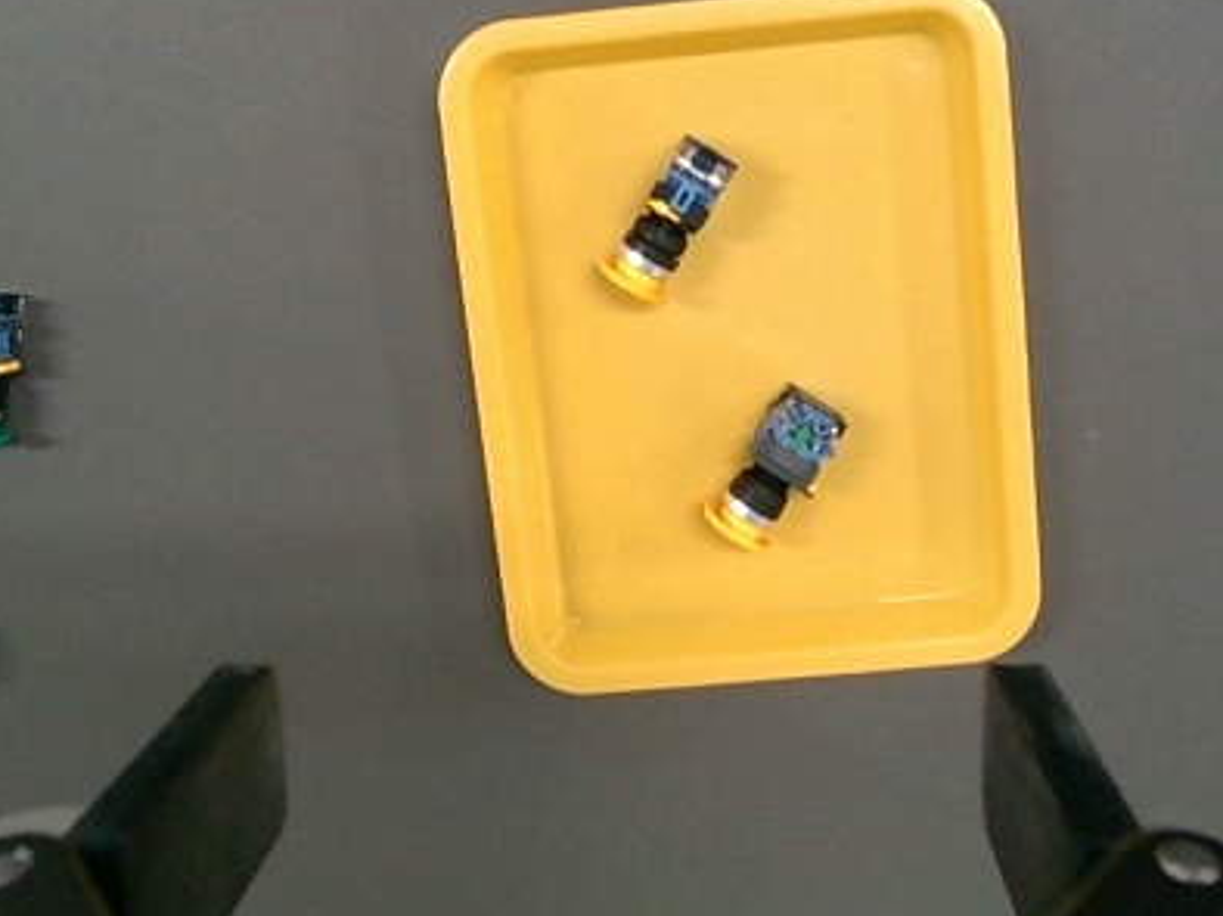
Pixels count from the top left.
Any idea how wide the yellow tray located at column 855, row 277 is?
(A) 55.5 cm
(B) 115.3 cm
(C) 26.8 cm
(C)
